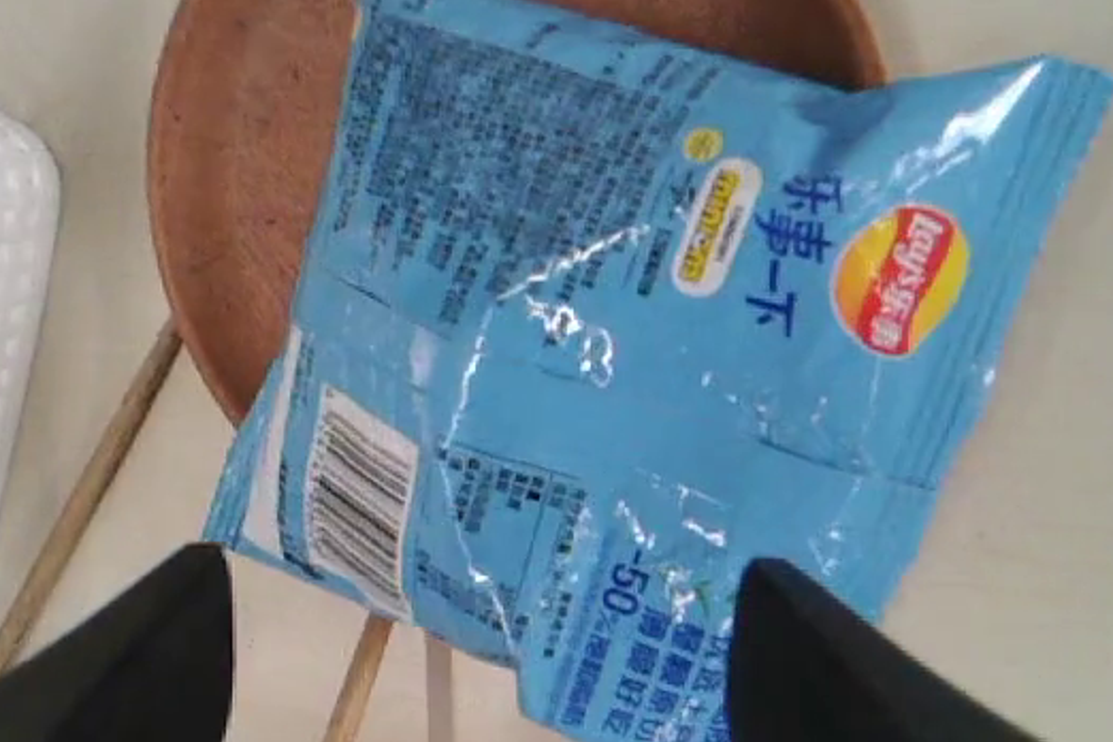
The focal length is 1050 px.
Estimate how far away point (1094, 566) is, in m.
0.180
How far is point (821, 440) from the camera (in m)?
0.147
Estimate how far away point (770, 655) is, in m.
0.105
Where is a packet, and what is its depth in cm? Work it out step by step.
Position in the image: (651, 308)
Endpoints: (319, 207), (947, 467)
Size in pixels = √((947 - 319)² + (467 - 207)²) = 680 px
Physical size ≈ 10.4 cm
Distance = focal length × physical size / size in pixels = 1050 × 10.4 / 680 = 16.1 cm
